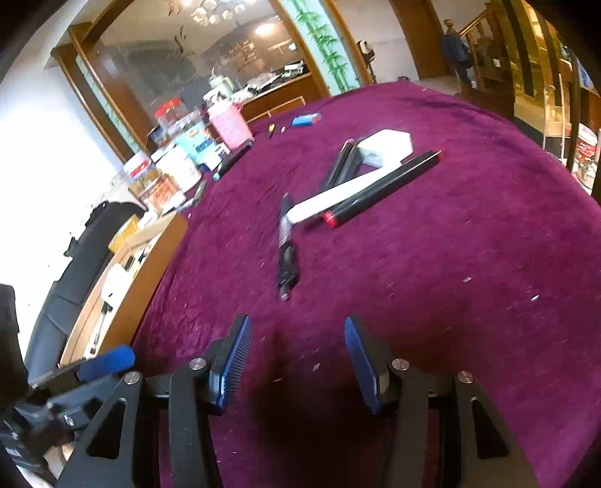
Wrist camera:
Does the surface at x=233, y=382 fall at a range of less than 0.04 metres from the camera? no
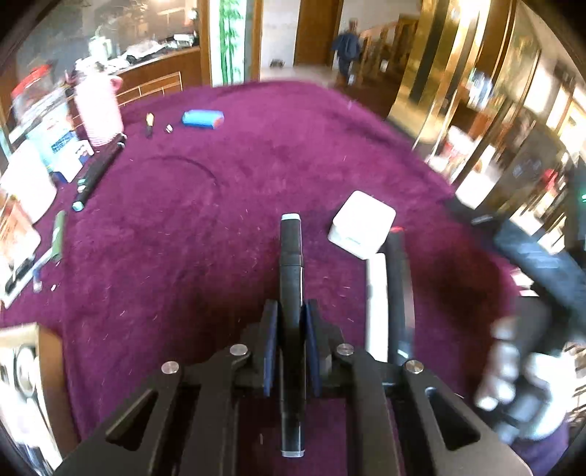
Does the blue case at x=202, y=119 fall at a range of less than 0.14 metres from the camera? no
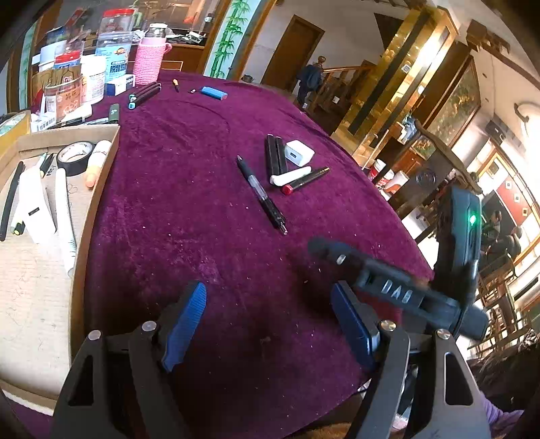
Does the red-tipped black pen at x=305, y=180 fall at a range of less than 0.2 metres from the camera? no
